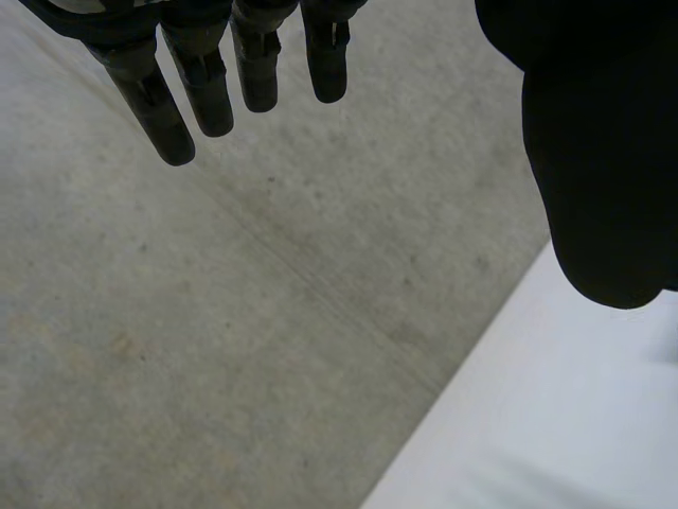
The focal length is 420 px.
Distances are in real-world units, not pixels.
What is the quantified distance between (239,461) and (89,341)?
269 mm

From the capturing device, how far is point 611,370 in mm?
371

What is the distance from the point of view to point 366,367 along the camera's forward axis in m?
0.64

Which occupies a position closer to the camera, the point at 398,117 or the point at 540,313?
the point at 540,313

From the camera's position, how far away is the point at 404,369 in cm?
64.7

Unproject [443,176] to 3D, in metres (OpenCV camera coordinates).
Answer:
(0.180, -0.142, 0.725)

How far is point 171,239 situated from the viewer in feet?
2.04

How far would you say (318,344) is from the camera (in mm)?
631

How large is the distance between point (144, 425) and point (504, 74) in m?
0.85

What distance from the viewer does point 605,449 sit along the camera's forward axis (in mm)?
317

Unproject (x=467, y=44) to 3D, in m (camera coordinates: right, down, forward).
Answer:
(0.244, -0.410, 0.791)

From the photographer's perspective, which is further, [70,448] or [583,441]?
[70,448]

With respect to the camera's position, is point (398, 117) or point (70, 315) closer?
point (70, 315)

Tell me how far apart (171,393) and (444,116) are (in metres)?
0.64

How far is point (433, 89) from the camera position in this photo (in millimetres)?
757

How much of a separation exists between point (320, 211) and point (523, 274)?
0.37 meters

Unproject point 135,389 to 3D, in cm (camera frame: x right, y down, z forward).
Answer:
(-28.5, 18.3, 57.4)

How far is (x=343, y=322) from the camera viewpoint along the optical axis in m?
0.64

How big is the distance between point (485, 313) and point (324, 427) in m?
0.32

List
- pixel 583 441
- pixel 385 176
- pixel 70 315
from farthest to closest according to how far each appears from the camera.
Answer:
pixel 385 176 > pixel 70 315 > pixel 583 441

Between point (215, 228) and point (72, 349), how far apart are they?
257 millimetres

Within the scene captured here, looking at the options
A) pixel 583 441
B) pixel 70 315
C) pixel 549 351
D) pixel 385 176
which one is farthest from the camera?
pixel 385 176

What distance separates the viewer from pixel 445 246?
2.296 feet
